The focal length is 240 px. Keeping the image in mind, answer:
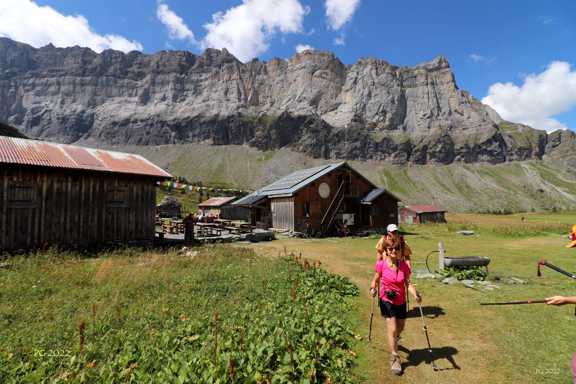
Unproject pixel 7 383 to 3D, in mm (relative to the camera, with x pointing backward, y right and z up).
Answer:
(-3324, -3824, -2613)

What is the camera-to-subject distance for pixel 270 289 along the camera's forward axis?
749cm

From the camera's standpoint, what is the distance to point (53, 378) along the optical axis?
11.4 feet

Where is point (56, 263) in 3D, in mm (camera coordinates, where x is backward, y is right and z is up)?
(-9242, -8775, -2701)

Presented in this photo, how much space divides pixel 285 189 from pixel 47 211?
682 inches

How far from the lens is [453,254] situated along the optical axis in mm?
15375

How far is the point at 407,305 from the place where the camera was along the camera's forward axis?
6496mm

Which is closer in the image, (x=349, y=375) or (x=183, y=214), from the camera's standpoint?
(x=349, y=375)

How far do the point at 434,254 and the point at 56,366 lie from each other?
17.6 m

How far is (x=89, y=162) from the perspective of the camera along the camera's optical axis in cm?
1367

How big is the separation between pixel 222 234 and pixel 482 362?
1777cm

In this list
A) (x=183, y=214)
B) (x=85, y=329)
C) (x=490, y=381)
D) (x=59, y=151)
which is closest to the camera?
(x=490, y=381)

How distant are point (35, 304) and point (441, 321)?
988cm

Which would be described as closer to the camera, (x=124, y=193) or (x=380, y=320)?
(x=380, y=320)

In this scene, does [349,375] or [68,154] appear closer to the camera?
[349,375]

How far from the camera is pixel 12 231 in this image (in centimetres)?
1155

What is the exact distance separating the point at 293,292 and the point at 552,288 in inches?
362

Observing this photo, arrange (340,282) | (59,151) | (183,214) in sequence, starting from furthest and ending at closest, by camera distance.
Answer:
(183,214) > (59,151) > (340,282)

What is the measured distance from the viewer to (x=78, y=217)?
13148 millimetres

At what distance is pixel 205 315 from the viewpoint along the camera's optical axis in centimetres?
559

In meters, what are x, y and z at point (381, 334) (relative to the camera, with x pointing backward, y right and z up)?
(-5.59, 2.15, -3.26)

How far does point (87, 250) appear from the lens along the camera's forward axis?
1259cm

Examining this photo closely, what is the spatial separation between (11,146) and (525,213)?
101m
